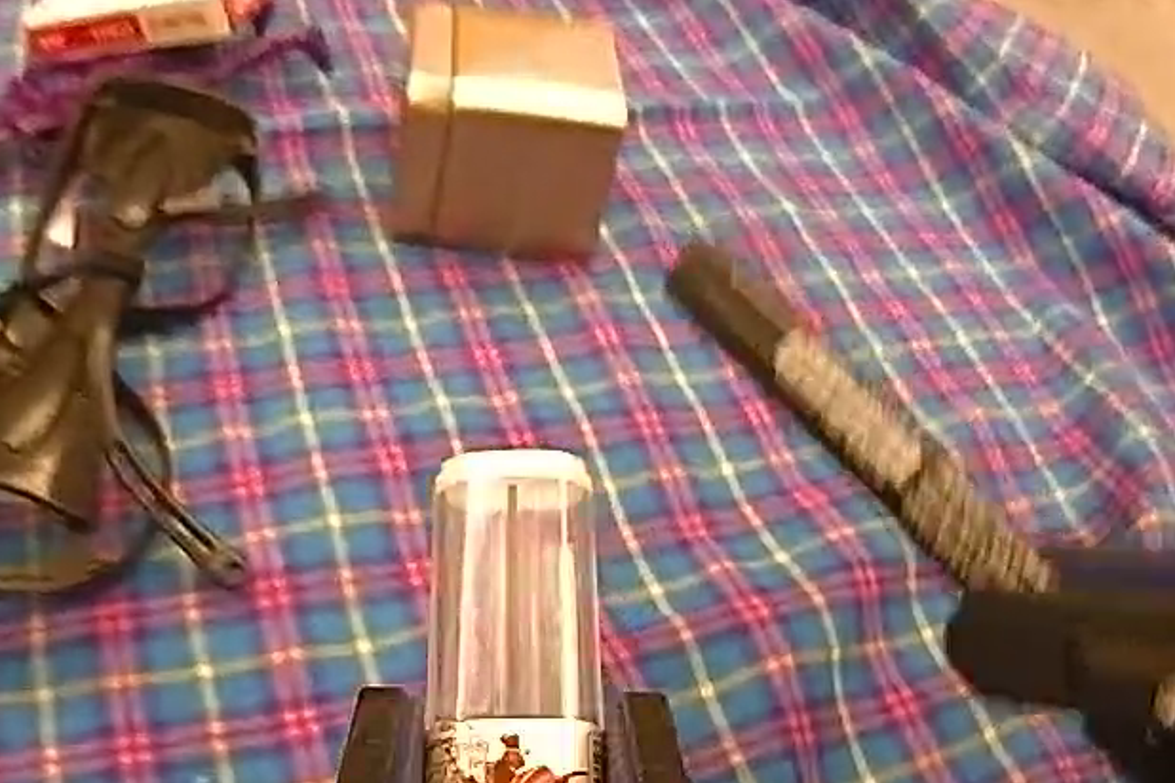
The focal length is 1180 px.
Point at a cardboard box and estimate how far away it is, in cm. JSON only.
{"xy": [512, 111], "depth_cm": 25.6}
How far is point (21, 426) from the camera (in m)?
0.198
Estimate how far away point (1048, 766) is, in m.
0.210
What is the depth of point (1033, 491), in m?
0.266
